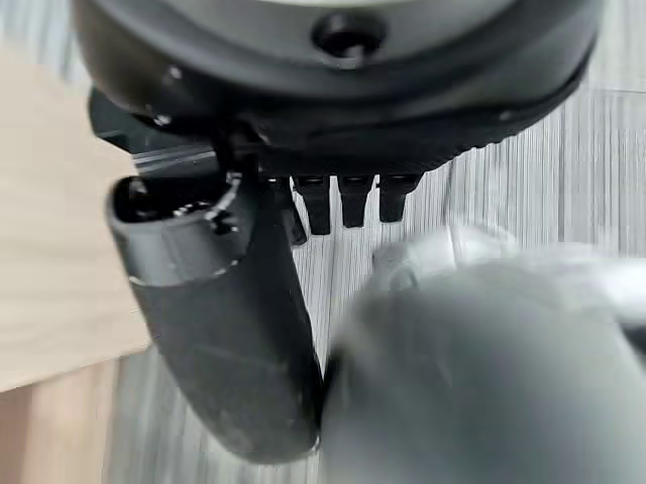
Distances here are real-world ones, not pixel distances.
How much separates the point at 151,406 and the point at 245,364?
2.269ft

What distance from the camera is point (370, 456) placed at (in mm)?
78

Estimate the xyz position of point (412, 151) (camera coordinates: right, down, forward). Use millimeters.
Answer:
(19, -21, 64)

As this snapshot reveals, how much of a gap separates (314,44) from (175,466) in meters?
0.772

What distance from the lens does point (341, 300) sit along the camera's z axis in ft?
1.921

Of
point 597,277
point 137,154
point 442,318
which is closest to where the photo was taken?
point 137,154

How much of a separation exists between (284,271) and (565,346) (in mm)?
66

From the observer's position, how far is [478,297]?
0.095 m

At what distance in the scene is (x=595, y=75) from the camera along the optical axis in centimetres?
53.6

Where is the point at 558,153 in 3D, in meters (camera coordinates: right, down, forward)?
(0.419, -0.175, 0.543)

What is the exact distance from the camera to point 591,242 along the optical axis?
532mm

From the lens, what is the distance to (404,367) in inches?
3.51

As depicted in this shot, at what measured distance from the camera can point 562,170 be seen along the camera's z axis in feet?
1.778

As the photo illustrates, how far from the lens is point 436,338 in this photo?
91 millimetres

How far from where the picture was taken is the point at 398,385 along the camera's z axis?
0.087 metres

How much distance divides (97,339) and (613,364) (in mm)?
709

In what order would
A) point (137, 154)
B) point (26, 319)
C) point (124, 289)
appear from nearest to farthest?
1. point (137, 154)
2. point (26, 319)
3. point (124, 289)

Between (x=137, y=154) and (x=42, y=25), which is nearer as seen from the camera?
(x=137, y=154)

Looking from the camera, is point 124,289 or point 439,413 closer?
point 439,413

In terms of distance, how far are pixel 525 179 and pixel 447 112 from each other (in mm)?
614

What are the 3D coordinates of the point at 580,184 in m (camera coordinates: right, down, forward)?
(0.454, -0.120, 0.537)

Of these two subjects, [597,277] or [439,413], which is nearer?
[439,413]
